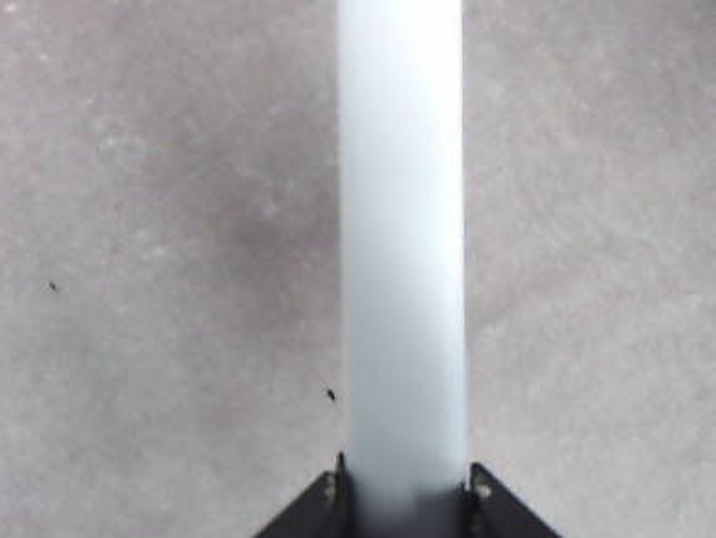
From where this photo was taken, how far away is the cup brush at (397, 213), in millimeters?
Estimated at 118 mm.
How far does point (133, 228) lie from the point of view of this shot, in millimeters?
About 368 mm.
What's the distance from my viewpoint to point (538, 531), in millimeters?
Close to 102 mm.
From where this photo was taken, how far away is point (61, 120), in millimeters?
Estimated at 385 mm.
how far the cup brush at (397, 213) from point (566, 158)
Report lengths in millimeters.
I'd say 271 mm.
